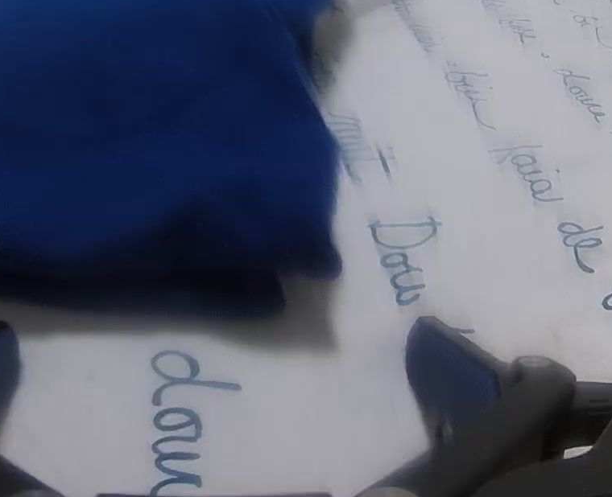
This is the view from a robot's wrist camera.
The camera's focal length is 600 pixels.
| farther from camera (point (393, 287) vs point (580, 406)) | Point (393, 287) |
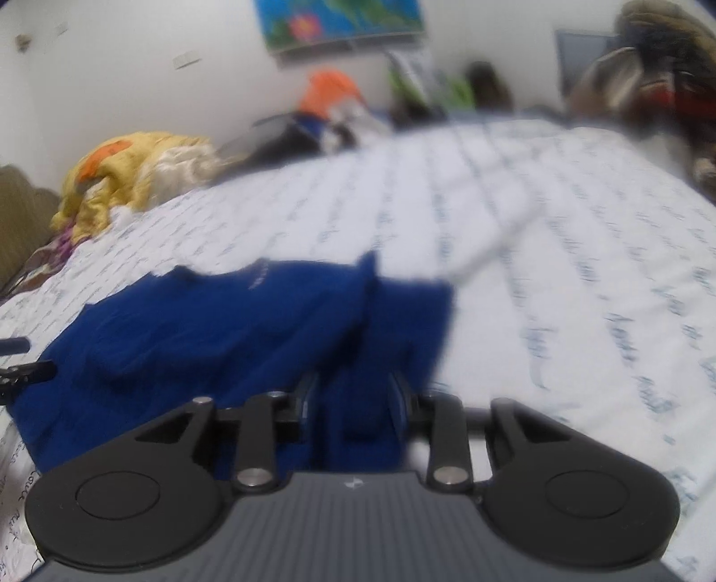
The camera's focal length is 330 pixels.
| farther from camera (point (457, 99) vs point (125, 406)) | Point (457, 99) |
